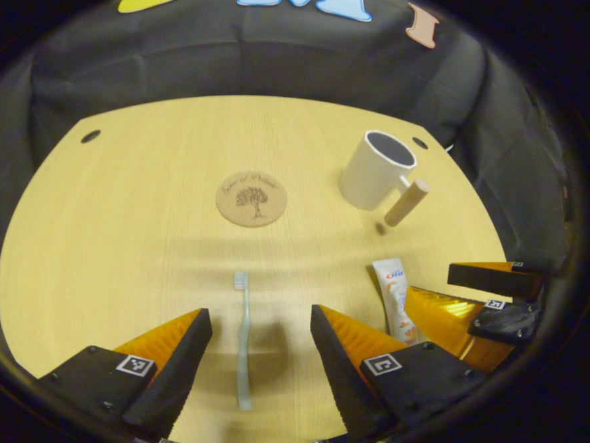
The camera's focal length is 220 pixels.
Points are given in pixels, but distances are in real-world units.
Tell me how far it is between the spot at pixel (102, 236) and the spot at pixel (373, 214). No need to be exact.

41 centimetres.

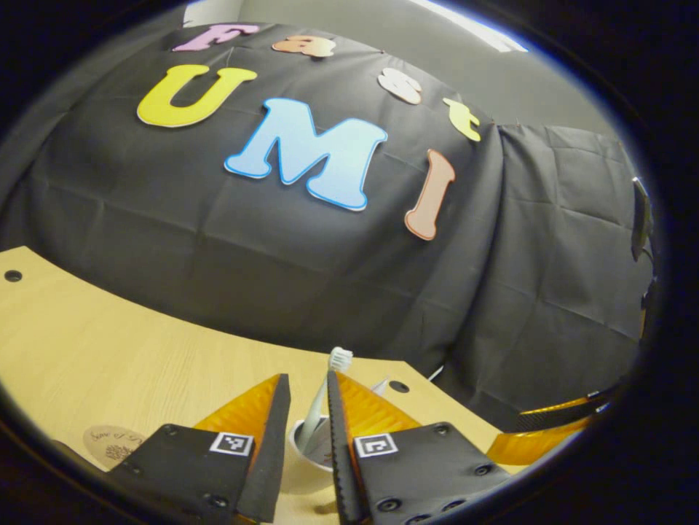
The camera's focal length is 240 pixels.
Tell me how far it is between the spot at pixel (228, 120) and the spot at pixel (149, 383). No need to be exact.

70 centimetres.

